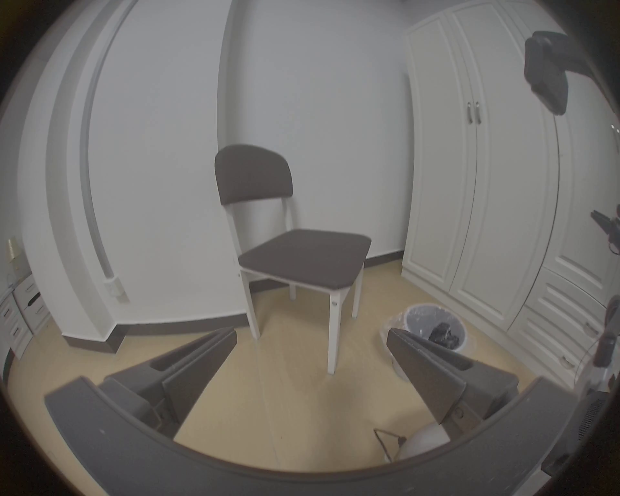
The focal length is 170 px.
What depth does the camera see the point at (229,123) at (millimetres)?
665
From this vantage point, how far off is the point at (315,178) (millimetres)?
910
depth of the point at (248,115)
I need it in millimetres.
679
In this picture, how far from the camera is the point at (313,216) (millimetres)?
992
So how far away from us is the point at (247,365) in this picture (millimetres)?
571
